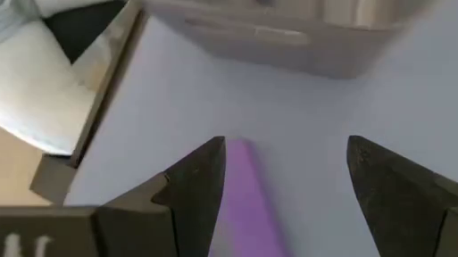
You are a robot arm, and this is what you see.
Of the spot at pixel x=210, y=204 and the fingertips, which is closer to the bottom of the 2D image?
The spot at pixel x=210, y=204
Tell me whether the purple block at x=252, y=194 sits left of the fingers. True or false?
True
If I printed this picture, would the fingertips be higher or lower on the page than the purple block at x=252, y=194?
Higher
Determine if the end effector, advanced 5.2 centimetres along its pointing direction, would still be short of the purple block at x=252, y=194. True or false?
False
